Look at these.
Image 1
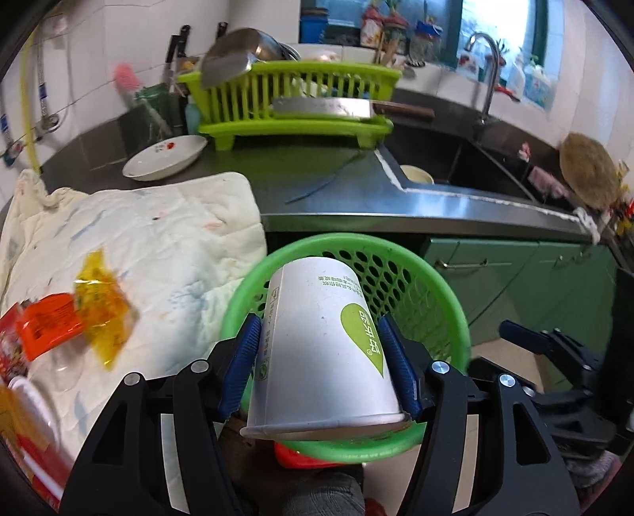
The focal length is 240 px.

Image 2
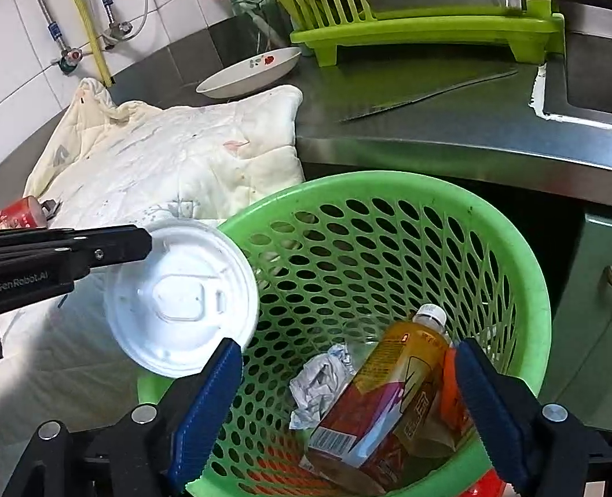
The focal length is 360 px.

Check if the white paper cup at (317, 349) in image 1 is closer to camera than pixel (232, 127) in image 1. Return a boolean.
True
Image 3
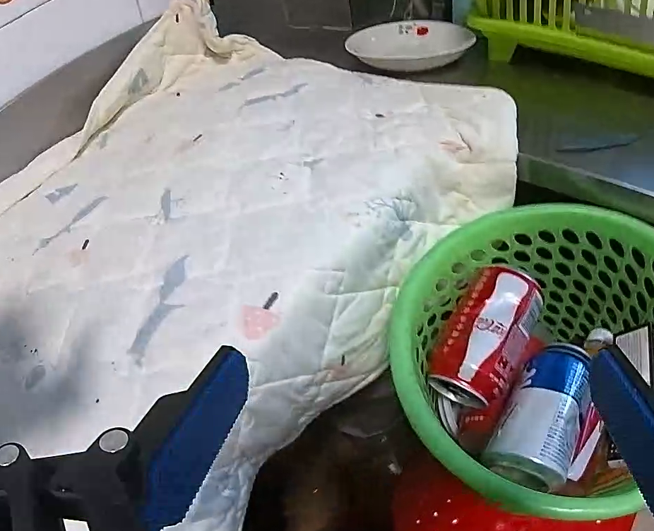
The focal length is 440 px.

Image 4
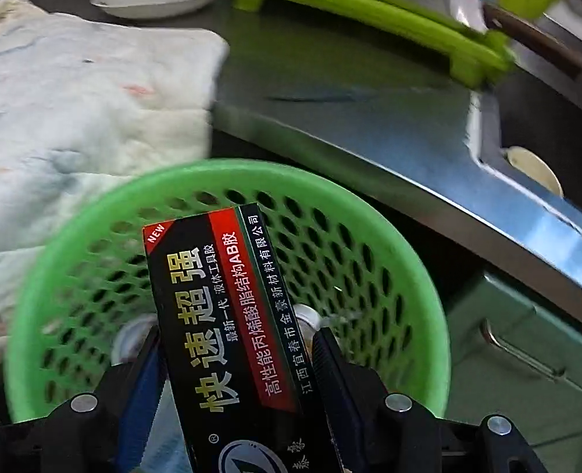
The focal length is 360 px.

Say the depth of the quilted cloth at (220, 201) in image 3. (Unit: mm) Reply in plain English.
In camera coordinates, the quilted cloth at (220, 201) in image 3 has a depth of 373 millimeters.
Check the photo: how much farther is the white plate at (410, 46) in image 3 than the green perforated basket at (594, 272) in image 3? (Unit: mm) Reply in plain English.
With the green perforated basket at (594, 272) in image 3 set to zero depth, the white plate at (410, 46) in image 3 sits at 221 millimeters.
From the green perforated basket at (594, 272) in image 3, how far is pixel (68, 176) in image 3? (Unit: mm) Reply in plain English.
As the crow flies, the green perforated basket at (594, 272) in image 3 to pixel (68, 176) in image 3 is 621 millimeters.
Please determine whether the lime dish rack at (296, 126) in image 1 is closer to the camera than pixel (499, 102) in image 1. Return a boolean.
True
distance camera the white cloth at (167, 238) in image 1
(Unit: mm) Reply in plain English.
The distance between the lens and the white cloth at (167, 238) in image 1 is 244 millimeters.
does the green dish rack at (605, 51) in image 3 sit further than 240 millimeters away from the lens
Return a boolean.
True
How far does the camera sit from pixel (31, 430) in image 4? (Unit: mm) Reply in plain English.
The camera depth at pixel (31, 430) in image 4 is 60 millimeters.
